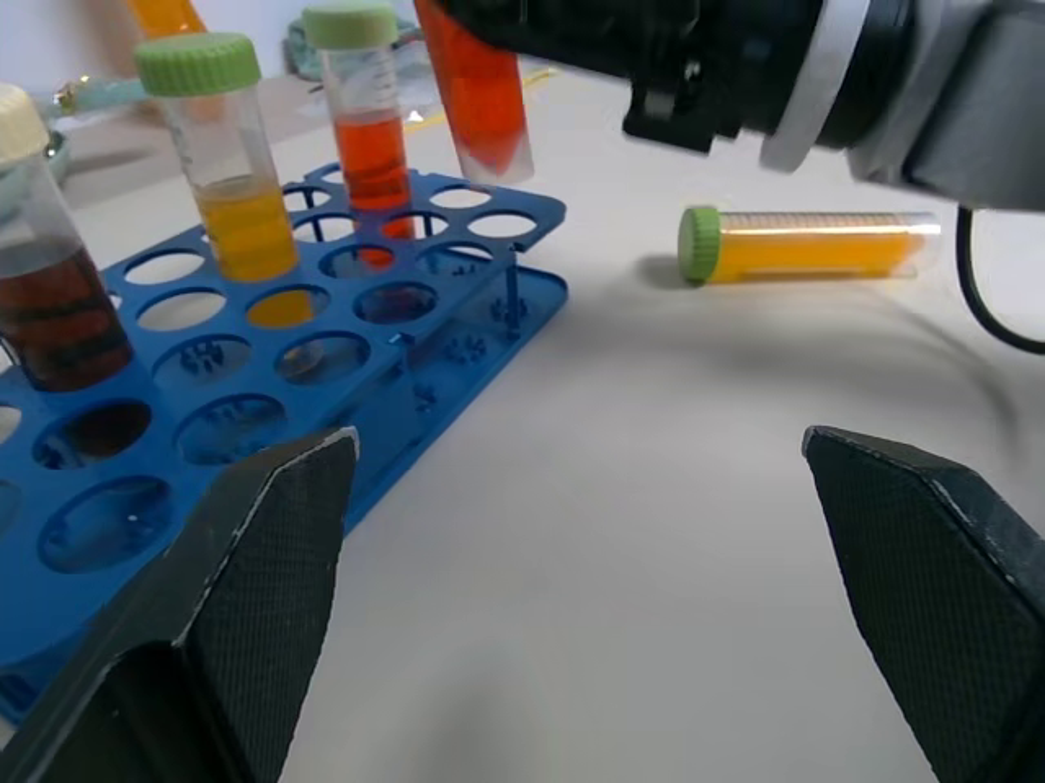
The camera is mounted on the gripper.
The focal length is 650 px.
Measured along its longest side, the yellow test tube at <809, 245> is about 115 mm.
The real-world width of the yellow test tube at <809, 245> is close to 31 mm.
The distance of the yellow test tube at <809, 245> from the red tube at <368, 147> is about 204 mm.
